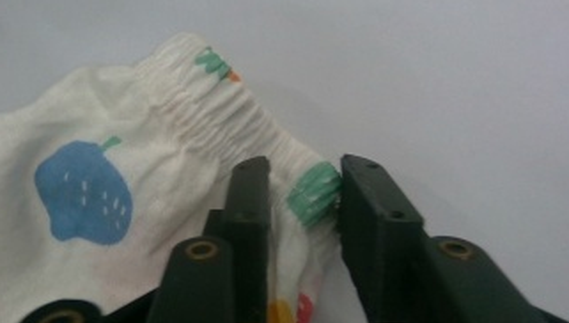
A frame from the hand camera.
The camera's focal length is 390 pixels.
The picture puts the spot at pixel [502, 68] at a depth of 15 centimetres.
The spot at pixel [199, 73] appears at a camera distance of 12 centimetres.
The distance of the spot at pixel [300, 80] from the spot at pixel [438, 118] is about 5 centimetres.
